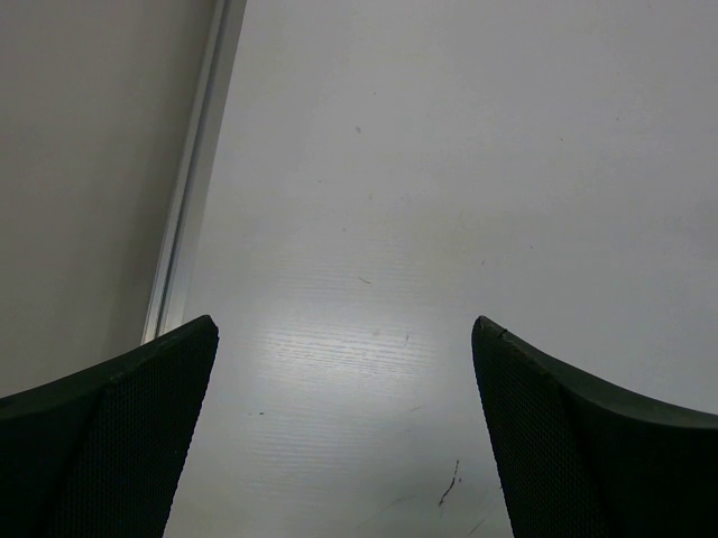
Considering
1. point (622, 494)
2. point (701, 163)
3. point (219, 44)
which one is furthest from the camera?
point (219, 44)

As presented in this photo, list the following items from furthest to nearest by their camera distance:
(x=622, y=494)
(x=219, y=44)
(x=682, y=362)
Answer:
1. (x=219, y=44)
2. (x=682, y=362)
3. (x=622, y=494)

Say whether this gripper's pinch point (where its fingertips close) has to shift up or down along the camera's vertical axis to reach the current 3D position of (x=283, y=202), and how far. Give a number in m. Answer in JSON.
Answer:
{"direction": "up", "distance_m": 0.090}

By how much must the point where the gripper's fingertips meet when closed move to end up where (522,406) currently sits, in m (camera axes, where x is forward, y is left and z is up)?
(-0.048, -0.044, -0.014)

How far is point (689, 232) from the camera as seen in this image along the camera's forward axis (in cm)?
42.0

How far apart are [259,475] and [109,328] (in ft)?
0.70

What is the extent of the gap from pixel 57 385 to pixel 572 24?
0.59m

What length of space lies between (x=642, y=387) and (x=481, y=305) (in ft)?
0.51

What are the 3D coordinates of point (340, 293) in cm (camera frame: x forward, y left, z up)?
(42.7, 1.8, -1.9)

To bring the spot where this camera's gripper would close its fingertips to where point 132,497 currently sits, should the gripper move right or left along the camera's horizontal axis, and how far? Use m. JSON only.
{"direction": "left", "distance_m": 0.043}

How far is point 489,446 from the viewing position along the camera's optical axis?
0.38 m

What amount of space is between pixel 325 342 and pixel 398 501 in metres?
0.15

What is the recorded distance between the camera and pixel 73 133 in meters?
0.49

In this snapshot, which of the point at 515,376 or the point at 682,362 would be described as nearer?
the point at 515,376

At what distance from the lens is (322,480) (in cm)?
38.2

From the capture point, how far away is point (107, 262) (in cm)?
45.8

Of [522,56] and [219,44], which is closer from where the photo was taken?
[522,56]

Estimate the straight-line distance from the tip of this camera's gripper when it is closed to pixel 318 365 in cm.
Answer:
27.1

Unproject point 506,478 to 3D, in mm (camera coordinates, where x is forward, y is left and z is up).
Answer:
(112, -38, -53)

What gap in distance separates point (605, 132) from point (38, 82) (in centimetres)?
62.7

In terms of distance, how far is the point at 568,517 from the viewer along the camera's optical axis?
0.262 feet

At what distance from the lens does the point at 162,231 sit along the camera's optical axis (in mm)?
472

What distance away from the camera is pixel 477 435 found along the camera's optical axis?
1.260 ft

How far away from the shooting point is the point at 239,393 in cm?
40.7

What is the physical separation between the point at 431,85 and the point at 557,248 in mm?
222

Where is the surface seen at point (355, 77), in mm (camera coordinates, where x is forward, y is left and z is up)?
(493, 5, 220)

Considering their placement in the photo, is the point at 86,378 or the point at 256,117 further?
the point at 256,117
